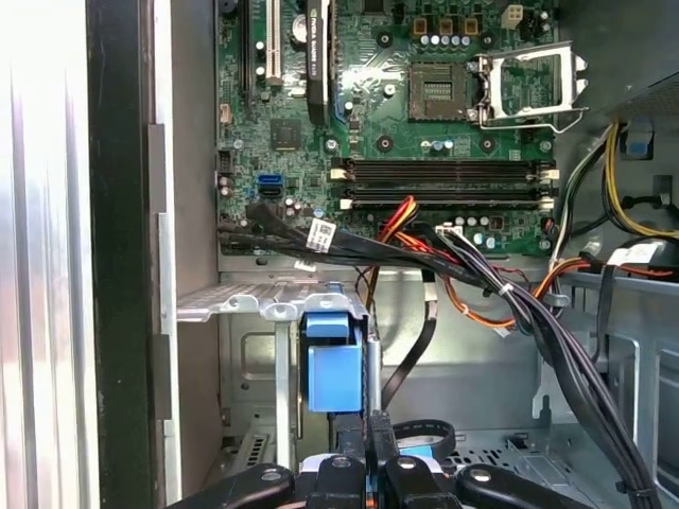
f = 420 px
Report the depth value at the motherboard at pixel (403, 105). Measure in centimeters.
It's roughly 30.2 cm from the lens.

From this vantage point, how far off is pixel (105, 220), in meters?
Depth: 0.145 m.

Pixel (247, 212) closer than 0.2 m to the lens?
no

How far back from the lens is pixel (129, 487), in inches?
Approximately 5.9 in.

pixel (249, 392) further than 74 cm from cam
no

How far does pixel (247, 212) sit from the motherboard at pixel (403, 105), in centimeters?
It's about 13.7 cm.

